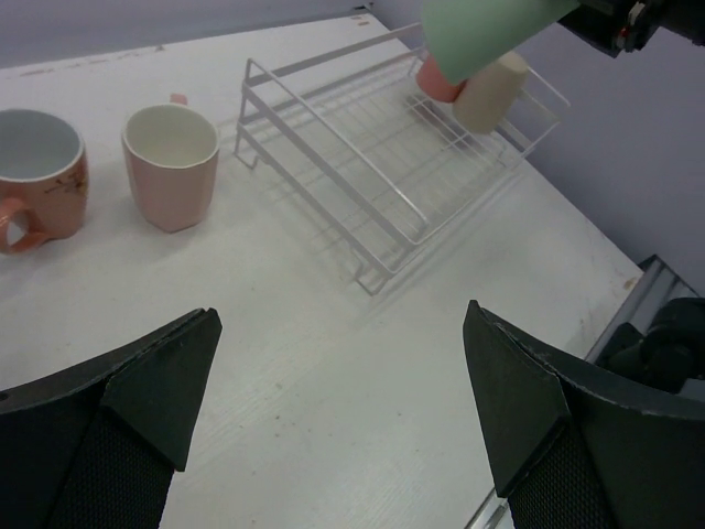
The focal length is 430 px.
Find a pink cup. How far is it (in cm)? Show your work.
Pixel: (432, 82)
Edge pixels: (420, 68), (456, 97)
Span in pixels = sqrt((456 - 420)^2 + (97 - 68)^2) = 46 px
Actual span ≈ 7.3 cm
Depth = focal length * actual span / span in pixels = 430 * 7.3 / 46 = 68.2 cm
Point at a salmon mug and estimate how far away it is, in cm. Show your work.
Pixel: (42, 149)
Edge pixels: (44, 112), (44, 241)
Span in pixels = 241 - 112 = 129 px
Actual span ≈ 11.2 cm
Depth = focal length * actual span / span in pixels = 430 * 11.2 / 129 = 37.3 cm
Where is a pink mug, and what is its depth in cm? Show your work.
Pixel: (170, 142)
Edge pixels: (163, 104), (186, 227)
Span in pixels = sqrt((186 - 163)^2 + (227 - 104)^2) = 125 px
Actual span ≈ 12.0 cm
Depth = focal length * actual span / span in pixels = 430 * 12.0 / 125 = 41.3 cm
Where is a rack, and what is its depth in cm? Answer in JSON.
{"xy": [372, 187], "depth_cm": 59.3}
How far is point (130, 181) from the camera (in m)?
0.399
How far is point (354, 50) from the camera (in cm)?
57.7
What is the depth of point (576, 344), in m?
0.572
